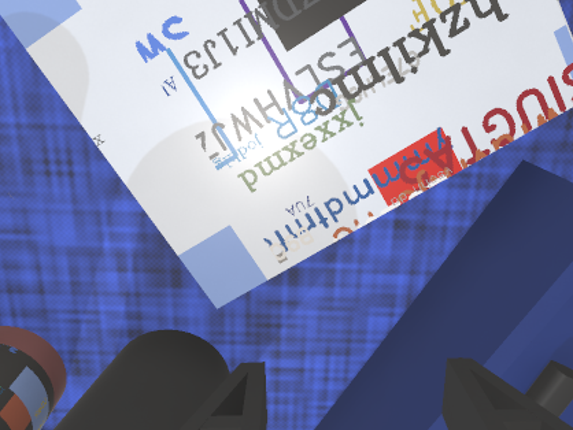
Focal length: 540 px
| sideways move to the bin located at column 488, row 317 (millimetres; count right as positive) | +57 |
| the plug located at column 555, row 388 sideways correction (millimetres; count right as positive) | +109 |
| side offset from the fingertips to the surface at column 13, row 267 (millimetres; positive means right) | -136 |
| end effector approach distance the bin located at column 488, row 317 (millimetres) | 77 |
